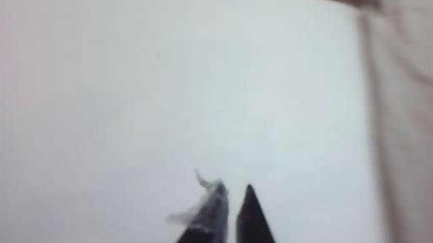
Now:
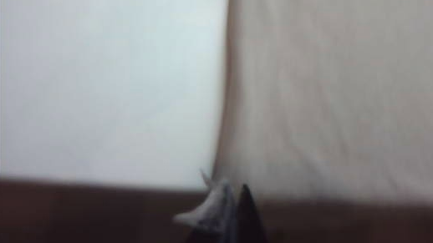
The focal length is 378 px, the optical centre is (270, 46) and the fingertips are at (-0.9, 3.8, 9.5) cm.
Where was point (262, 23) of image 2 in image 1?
[410, 158]
